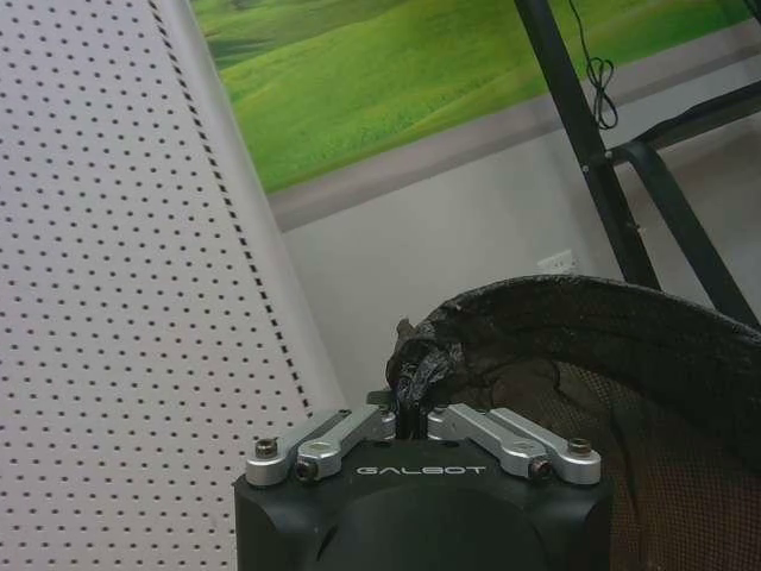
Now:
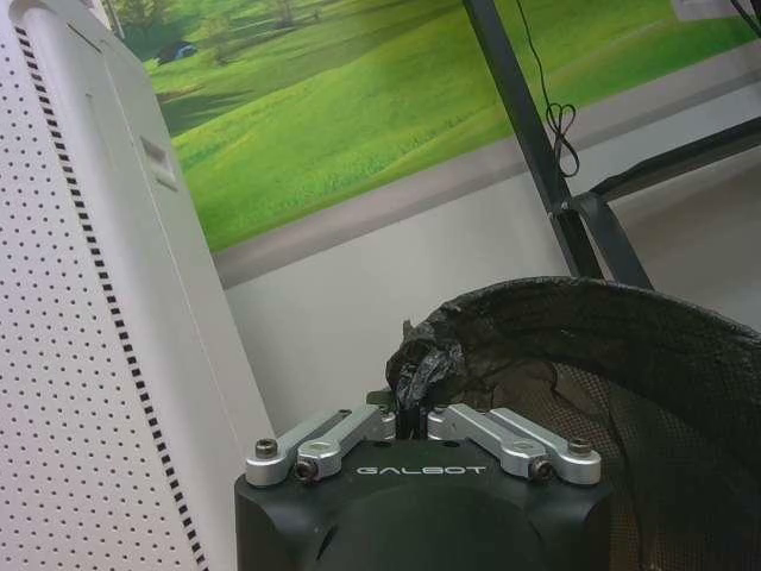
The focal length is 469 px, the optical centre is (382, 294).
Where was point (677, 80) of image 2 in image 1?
[679, 53]
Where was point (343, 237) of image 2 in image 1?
[372, 193]
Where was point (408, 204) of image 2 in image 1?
[437, 161]
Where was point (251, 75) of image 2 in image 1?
[272, 23]
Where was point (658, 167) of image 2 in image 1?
[706, 112]
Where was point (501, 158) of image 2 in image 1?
[526, 119]
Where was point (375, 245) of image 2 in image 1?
[405, 202]
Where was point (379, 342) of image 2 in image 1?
[412, 299]
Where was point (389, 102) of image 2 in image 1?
[416, 59]
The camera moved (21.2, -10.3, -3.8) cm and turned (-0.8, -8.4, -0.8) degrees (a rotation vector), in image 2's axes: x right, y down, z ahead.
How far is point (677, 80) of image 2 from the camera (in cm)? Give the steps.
Same point in image 1: (679, 53)
Lens distortion: small
Corrected for the turn = (679, 53) rotated by (0.8, 8.4, 0.8) degrees = (793, 21)
Shift in x = 793 - 677 = 116 px
Pixels from centre = 793 - 382 = 411 px
Depth = (focal length · move right - pixels from centre · move ahead) / shift = (469 · 21.2 - 411 · (-3.8)) / 116 = (9942.8 - (-1561.8)) / 116 = 11504.6 / 116 = 99.2 cm
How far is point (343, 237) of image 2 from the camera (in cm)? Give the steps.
Same point in image 1: (372, 193)
Lens distortion: small
Corrected for the turn = (372, 193) rotated by (0.8, 8.4, 0.8) degrees = (443, 186)
Shift in x = 443 - 343 = 100 px
Pixels from centre = 443 - 382 = 61 px
Depth = (focal length · move right - pixels from centre · move ahead) / shift = (469 · 21.2 - 61 · (-3.8)) / 100 = (9942.8 - (-231.8)) / 100 = 10174.6 / 100 = 101.7 cm
